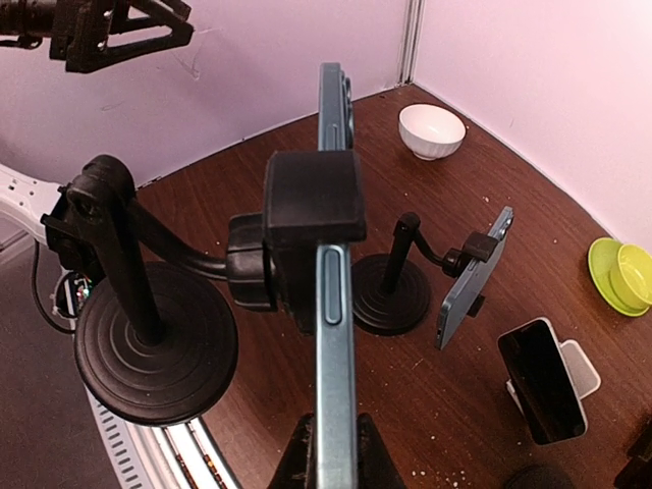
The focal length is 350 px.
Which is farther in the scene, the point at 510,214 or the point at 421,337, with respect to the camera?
the point at 421,337

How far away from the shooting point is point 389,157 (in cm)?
59.7

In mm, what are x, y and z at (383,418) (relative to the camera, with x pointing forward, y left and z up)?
(341, -57, -192)

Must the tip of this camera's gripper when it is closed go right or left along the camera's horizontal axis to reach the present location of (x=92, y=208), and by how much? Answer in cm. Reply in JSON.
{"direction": "left", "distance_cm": 7.7}

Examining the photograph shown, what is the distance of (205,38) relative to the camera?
492 mm

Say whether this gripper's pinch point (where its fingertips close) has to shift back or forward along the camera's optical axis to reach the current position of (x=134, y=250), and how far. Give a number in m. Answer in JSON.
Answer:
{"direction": "forward", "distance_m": 0.028}

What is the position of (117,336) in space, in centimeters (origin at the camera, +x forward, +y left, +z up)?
(18.2, 13.3, -5.9)

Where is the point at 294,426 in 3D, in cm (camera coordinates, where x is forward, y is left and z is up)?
(33.6, 3.9, -19.9)

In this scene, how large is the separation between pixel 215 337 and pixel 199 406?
45 millimetres

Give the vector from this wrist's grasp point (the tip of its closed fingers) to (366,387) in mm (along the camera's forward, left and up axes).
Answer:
(271, -38, -108)

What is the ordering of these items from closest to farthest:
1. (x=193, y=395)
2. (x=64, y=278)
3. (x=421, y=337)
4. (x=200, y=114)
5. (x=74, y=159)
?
(x=193, y=395)
(x=421, y=337)
(x=64, y=278)
(x=74, y=159)
(x=200, y=114)

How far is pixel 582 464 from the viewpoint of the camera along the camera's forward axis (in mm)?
285

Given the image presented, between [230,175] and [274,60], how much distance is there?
25.0cm

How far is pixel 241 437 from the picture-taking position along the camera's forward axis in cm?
32.5

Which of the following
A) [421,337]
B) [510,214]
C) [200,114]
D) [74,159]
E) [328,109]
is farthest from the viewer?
[200,114]

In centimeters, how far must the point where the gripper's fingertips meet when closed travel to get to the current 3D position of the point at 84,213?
10.5

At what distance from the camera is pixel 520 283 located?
44.4 cm

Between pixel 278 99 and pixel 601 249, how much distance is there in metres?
0.682

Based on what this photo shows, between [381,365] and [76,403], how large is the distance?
0.388 metres

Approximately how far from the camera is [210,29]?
19.06 inches

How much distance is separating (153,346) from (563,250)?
575mm

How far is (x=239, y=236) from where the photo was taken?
98mm

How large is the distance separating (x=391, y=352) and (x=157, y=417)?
0.282m

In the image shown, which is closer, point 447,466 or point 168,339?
point 168,339

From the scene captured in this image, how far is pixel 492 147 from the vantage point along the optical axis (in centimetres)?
63.2

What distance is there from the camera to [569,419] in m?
0.274

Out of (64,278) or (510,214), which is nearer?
(510,214)
